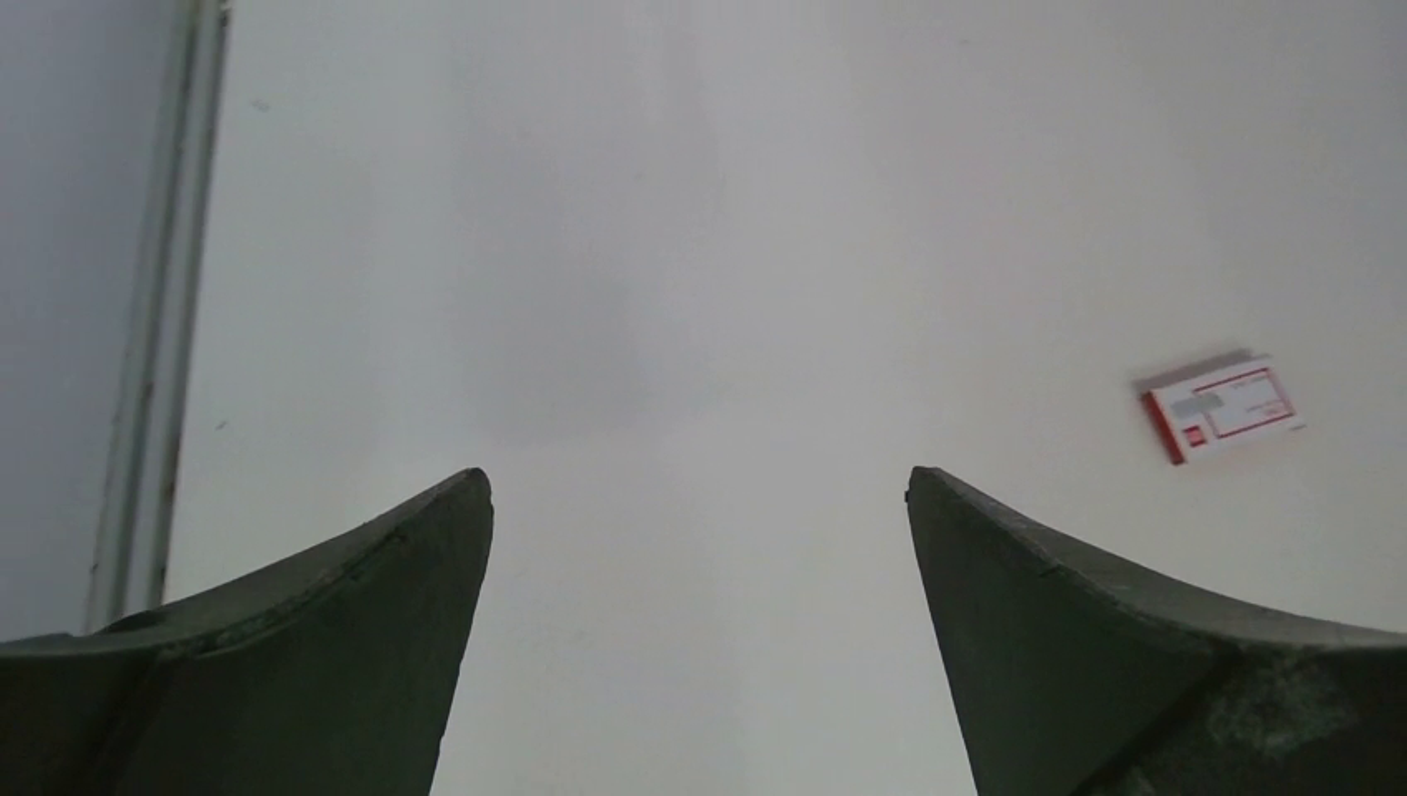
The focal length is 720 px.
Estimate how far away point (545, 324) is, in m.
0.374
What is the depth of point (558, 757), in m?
0.309
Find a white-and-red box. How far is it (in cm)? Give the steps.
Pixel: (1218, 410)
Opposite edges: (1211, 370), (1234, 445)
Apparent span = √((1234 - 1211)² + (445 - 370)²) = 78 px
Physical span ≈ 4.0 cm
Depth = focal length × physical span / apparent span = 720 × 4.0 / 78 = 36.9 cm
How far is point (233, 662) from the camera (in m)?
0.068
